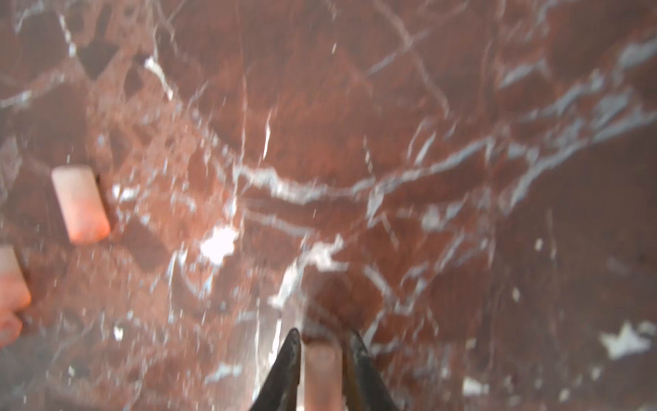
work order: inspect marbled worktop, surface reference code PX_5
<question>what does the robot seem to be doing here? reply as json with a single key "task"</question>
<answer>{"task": "picking up small pinkish pieces from a marbled surface"}</answer>
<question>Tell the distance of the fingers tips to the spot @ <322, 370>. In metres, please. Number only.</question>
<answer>0.015</answer>
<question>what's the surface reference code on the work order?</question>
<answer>PX_5</answer>
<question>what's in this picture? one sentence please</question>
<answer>a blurry close-up of a reddish-brown marbled surface with white veins, a few small pinkish-orange pieces on it and dark gripper tips at the bottom edge.</answer>
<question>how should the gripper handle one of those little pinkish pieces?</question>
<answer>close the jaws gently on its sides and lift it straight up so it doesn't slip or get squashed.</answer>
